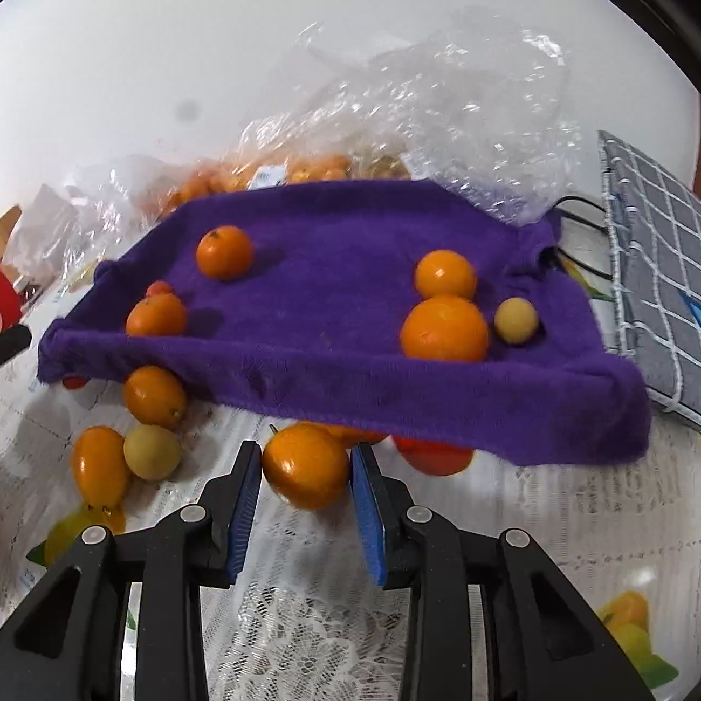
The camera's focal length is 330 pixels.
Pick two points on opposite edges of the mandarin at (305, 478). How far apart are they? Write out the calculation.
True span ~ 3.1 cm
Edges: (305, 422), (305, 509)
Apparent span = 509 - 422 = 87 px
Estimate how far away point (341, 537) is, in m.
0.114
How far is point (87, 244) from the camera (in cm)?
34.2
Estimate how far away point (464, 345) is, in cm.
12.6
